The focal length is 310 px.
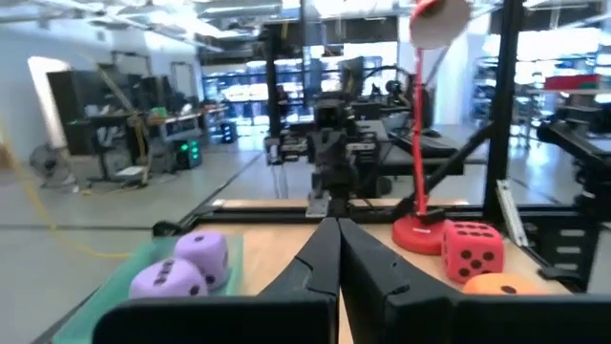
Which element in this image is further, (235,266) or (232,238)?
(232,238)

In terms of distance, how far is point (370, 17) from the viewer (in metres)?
4.693

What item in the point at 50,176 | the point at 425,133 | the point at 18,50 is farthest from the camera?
the point at 18,50

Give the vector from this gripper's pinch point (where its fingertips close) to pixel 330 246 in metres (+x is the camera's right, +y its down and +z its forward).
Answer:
(-0.004, 0.000, -0.027)

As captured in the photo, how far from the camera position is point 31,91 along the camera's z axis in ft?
14.312

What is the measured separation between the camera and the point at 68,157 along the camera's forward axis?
13.259 feet

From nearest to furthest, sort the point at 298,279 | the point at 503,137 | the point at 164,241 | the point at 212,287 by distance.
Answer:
the point at 298,279
the point at 212,287
the point at 164,241
the point at 503,137

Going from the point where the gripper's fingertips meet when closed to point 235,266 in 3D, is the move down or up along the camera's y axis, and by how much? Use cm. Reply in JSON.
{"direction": "down", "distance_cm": 13.6}

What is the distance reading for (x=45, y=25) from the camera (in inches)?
175.48

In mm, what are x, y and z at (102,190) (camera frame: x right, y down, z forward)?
(-2488, 189, 3713)

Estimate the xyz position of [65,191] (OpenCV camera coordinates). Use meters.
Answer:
(-2.963, 0.202, 3.735)

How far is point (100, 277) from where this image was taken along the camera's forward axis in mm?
1941

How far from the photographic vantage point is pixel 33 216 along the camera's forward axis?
301.0 centimetres

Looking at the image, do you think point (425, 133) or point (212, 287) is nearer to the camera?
point (212, 287)

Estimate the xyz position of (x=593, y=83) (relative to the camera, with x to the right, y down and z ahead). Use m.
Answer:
(3.532, -1.131, 3.789)

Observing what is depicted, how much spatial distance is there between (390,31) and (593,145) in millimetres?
4631

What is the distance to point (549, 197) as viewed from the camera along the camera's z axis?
2.844 metres

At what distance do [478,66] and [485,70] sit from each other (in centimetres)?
12.4

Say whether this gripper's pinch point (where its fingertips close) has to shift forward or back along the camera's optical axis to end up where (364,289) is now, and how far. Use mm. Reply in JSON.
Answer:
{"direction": "back", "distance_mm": 37}

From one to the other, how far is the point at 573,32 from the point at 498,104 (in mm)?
5563

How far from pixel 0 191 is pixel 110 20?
9.821ft

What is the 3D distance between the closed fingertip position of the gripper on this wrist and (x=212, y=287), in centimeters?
46.5

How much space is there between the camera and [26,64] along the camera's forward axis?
14.121 feet

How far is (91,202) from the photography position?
3.352m

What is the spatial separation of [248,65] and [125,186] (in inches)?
106.90

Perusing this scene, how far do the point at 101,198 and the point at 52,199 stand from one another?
0.596 meters
